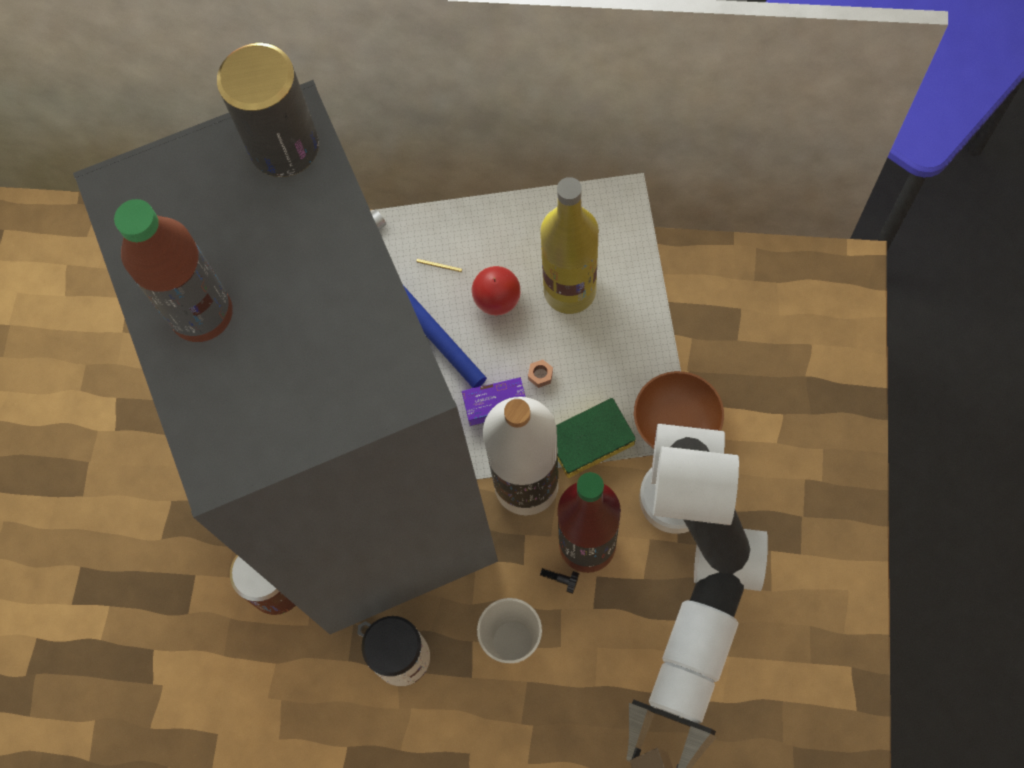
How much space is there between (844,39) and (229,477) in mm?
1030

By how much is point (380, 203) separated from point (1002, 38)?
1138 millimetres

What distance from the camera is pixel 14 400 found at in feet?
5.92

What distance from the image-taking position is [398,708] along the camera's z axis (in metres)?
1.64

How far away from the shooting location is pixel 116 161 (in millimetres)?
1190

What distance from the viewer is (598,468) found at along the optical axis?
5.685ft

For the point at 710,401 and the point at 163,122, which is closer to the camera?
the point at 710,401

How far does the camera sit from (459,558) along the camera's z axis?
62.52 inches

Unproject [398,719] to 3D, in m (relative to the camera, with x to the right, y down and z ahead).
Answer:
(-0.146, 0.432, 1.631)

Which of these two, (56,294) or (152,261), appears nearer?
(152,261)

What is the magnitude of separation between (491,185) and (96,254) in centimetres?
64.1

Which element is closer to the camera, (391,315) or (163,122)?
(391,315)

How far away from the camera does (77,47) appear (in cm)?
183.4

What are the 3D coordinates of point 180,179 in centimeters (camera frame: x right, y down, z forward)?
(-30.9, -19.0, 118.1)

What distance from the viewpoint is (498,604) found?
5.211 feet

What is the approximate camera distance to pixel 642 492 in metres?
1.68

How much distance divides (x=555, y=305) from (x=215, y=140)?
2.309 feet
